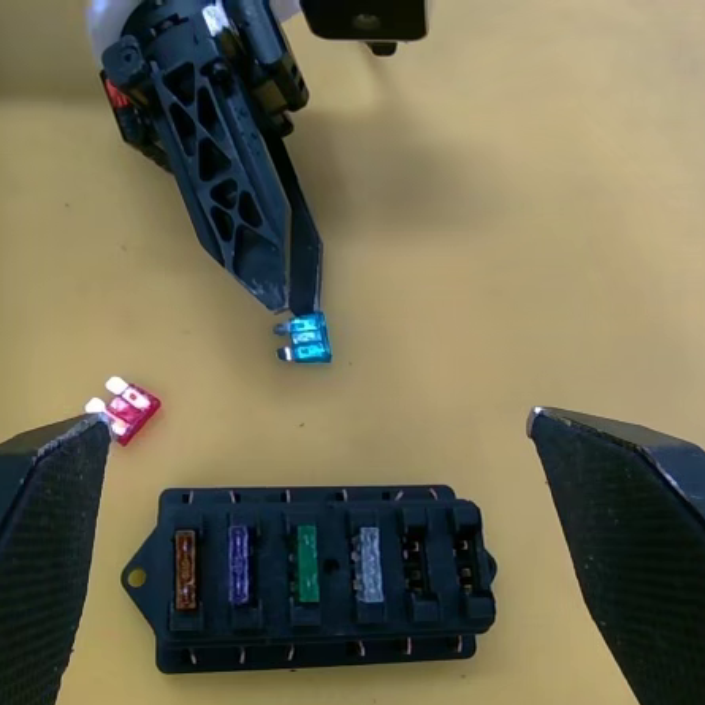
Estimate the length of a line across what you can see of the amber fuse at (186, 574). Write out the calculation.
Real size ≈ 1.9 cm
Edges: (186, 529), (186, 610)
Size in the image = 610 - 529 = 81 px
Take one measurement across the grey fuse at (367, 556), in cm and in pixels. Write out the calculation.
Real size ≈ 1.8 cm
Edges: (366, 528), (371, 602)
Size in the image = √((371 - 366)² + (602 - 528)²) = 74 px
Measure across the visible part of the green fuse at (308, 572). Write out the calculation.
Real size ≈ 1.9 cm
Edges: (308, 525), (308, 602)
Size in the image = 602 - 525 = 77 px
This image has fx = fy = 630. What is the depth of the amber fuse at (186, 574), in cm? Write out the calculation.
Depth = focal length · real size / size in the image = 630 · 1.9 / 81 = 14.8 cm
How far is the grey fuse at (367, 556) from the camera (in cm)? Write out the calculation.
Depth = focal length · real size / size in the image = 630 · 1.8 / 74 = 15.3 cm
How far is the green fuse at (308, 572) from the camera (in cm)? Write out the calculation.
Depth = focal length · real size / size in the image = 630 · 1.9 / 77 = 15.5 cm
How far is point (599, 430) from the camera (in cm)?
8.6
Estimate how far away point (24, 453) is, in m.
0.077
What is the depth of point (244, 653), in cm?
16.8
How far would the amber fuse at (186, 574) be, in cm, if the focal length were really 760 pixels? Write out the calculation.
Depth = focal length · real size / size in the image = 760 · 1.9 / 81 = 17.8 cm
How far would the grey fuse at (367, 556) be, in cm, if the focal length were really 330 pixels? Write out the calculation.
Depth = focal length · real size / size in the image = 330 · 1.8 / 74 = 8.0 cm
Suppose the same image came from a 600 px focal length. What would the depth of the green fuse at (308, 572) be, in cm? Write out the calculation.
Depth = focal length · real size / size in the image = 600 · 1.9 / 77 = 14.8 cm
